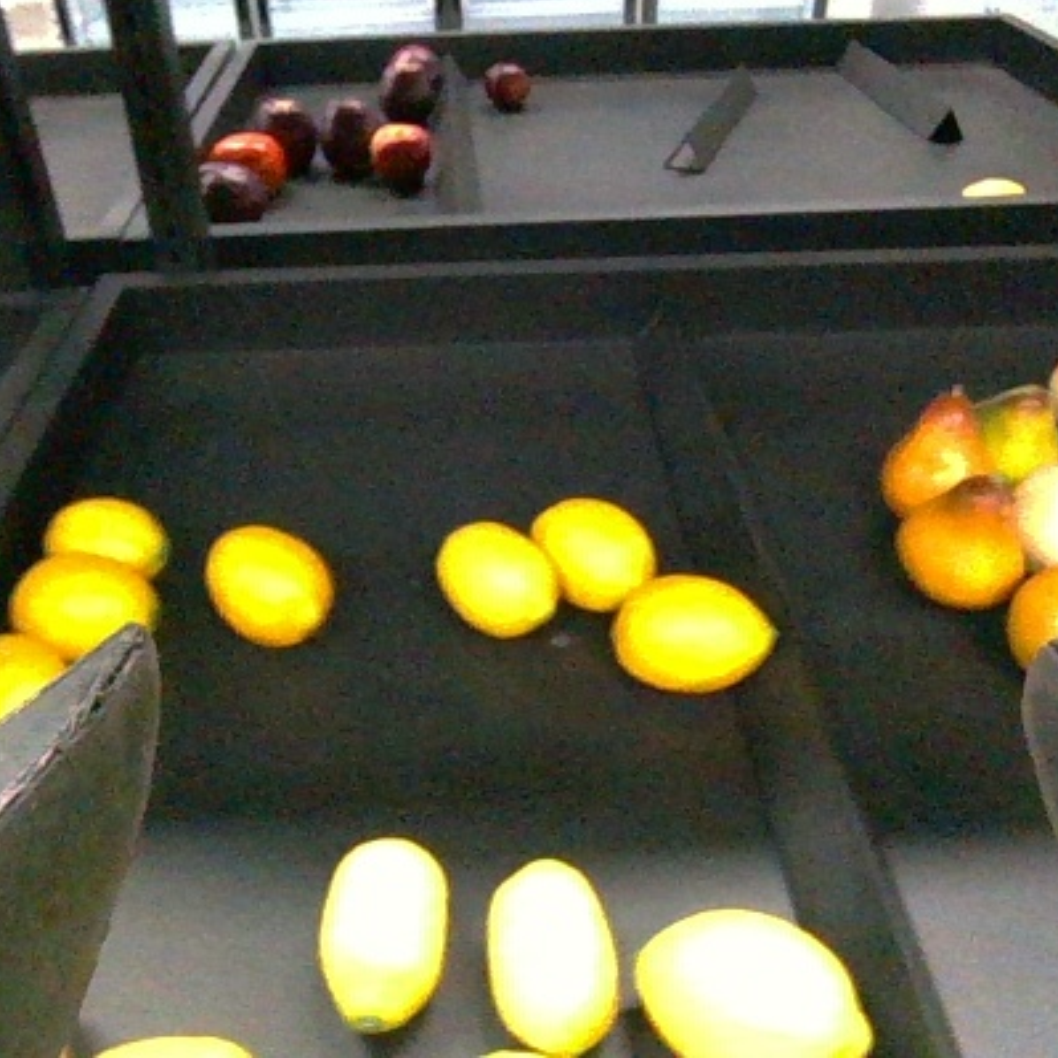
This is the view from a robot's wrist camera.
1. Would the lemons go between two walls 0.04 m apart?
no
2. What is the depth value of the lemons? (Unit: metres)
0.608
